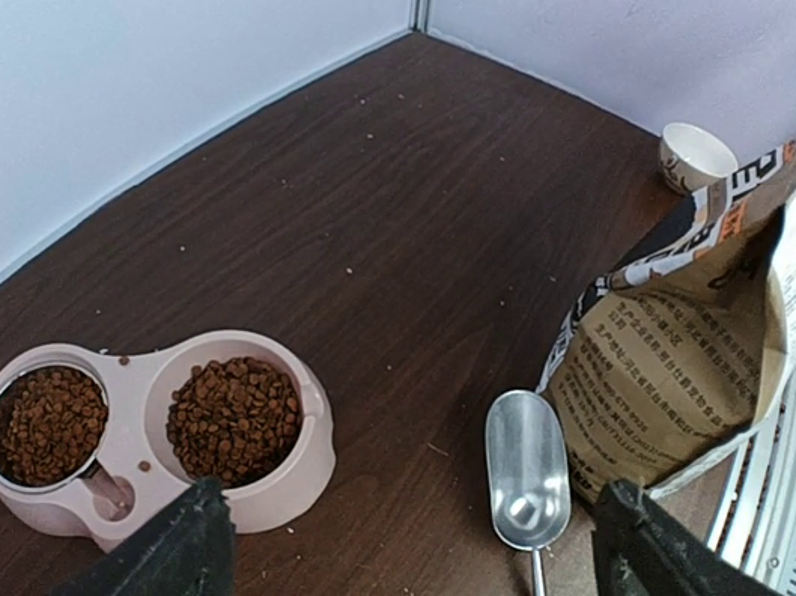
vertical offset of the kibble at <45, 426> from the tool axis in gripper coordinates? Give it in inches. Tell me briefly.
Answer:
Shift 5.9 inches down.
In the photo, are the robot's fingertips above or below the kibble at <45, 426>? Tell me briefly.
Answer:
The robot's fingertips appear below the kibble at <45, 426> in the photo.
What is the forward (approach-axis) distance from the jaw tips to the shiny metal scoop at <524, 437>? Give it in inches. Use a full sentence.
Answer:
To be level with the shiny metal scoop, the gripper must still advance 7.3 inches.
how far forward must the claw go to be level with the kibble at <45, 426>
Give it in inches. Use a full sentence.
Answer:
Along where the gripper points, the separation between its tips and the kibble at <45, 426> is 5.7 inches.
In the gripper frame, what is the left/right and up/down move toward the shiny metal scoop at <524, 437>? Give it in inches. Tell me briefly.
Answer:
Shift 3.0 inches right and 6.6 inches down.
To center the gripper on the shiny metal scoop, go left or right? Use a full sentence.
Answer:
To line up with the shiny metal scoop, the gripper must shift right.
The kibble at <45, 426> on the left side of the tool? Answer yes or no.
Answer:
Yes
